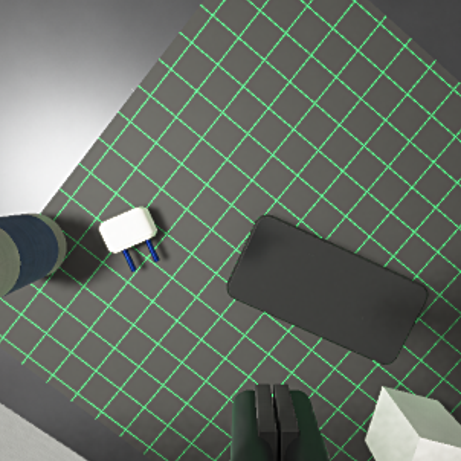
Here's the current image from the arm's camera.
> I need the distance between the fingertips and the phone. Roughly is fine.
Roughly 189 millimeters.
> Work out how much the end effector should move sideways and vertically to point at the block. Roughly is fine.
110 millimeters to the right, 92 millimeters down.
> Is the gripper currently to the right of the plug, so that it must move left? Reply YES or NO.
YES.
> Need to know: does aligning with the surface at [212, 321] require a leftward move of the jaws? Reply YES or NO.
YES.
> How far to go forward till I'm level with the surface at [212, 321]? Roughly is fine.
Roughly 189 millimeters.
